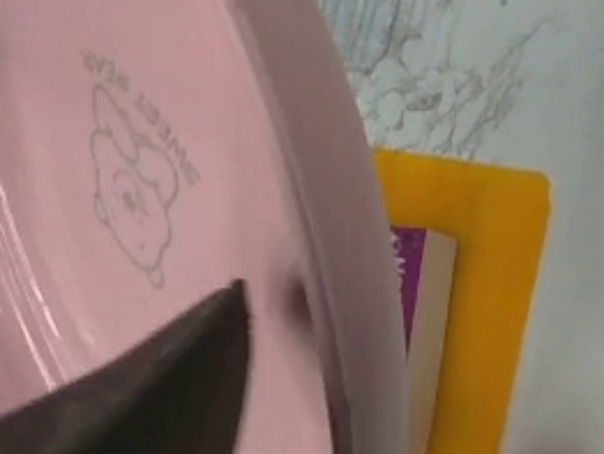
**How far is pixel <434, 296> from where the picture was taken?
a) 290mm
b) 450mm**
b) 450mm

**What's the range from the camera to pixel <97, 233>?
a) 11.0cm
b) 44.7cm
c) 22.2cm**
c) 22.2cm

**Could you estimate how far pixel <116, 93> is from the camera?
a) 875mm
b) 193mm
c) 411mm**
b) 193mm

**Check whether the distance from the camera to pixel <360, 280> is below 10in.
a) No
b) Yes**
b) Yes

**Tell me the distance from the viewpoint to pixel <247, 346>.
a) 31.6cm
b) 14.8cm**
b) 14.8cm

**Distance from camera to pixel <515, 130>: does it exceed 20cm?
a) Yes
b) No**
a) Yes

